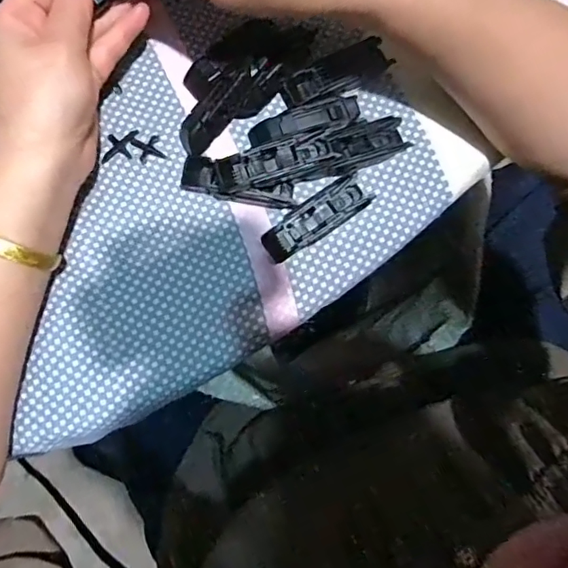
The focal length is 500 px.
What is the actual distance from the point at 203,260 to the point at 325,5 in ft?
0.486

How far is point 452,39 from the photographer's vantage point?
23.7cm

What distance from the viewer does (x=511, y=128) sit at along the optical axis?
0.908 ft

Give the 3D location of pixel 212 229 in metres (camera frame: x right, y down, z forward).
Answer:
(-0.043, -0.033, 0.292)

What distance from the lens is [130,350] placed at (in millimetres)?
283

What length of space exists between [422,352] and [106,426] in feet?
1.121

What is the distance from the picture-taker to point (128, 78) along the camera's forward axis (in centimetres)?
29.2

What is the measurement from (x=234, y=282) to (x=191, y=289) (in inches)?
0.96

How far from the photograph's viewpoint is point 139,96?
11.50 inches

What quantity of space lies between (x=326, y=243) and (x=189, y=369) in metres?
0.106

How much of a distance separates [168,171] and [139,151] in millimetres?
21

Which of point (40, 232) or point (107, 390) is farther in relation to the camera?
point (107, 390)

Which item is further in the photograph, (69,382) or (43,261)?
(69,382)

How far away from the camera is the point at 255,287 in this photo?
29.1 centimetres

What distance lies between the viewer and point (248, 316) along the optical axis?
290 millimetres

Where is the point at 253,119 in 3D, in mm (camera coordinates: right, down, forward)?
(-19, -100, 296)

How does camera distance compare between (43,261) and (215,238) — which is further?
(215,238)

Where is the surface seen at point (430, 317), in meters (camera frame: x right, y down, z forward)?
(0.153, 0.032, 0.570)

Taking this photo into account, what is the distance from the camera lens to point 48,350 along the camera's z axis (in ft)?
0.912

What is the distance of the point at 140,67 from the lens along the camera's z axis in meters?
0.294

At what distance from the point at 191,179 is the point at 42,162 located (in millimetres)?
92
